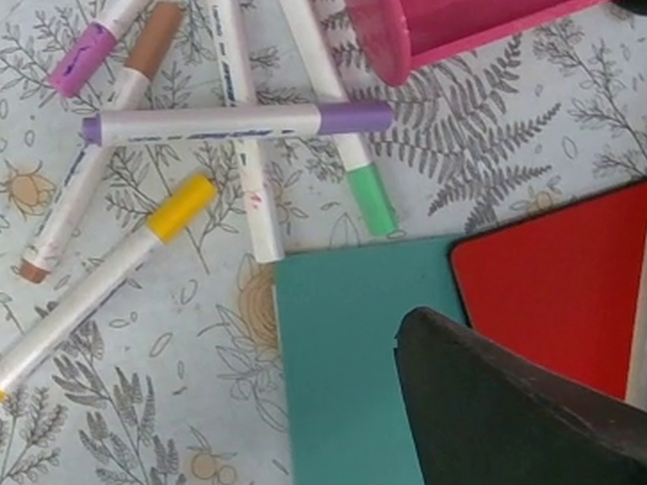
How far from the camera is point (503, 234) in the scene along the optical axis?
351mm

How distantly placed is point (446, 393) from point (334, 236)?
0.211 metres

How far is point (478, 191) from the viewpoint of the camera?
0.355m

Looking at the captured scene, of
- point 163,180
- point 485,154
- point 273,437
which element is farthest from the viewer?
point 485,154

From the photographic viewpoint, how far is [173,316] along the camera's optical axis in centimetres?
31.6

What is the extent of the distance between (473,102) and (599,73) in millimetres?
63

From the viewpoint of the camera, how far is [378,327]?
34.0cm

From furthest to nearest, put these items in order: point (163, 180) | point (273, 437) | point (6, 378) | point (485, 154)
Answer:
point (485, 154), point (273, 437), point (163, 180), point (6, 378)

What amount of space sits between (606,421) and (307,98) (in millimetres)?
249

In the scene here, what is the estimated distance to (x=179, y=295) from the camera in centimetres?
31.6

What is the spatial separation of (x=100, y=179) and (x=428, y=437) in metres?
0.201

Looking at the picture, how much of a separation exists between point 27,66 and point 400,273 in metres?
0.178

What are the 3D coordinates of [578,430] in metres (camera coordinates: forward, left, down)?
(0.092, -0.028, 0.021)

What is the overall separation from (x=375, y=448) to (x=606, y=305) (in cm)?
12.0

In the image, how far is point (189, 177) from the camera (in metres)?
0.314

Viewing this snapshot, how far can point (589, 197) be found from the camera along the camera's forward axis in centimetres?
37.3

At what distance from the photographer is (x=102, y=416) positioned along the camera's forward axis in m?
0.309

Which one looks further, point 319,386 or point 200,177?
point 319,386

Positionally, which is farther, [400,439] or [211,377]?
[400,439]

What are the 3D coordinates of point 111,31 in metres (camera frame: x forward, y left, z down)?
(0.291, 0.083, -0.083)

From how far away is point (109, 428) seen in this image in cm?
31.0

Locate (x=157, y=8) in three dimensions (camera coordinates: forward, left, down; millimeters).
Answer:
(299, 66, -93)

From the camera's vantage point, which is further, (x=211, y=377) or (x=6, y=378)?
(x=211, y=377)
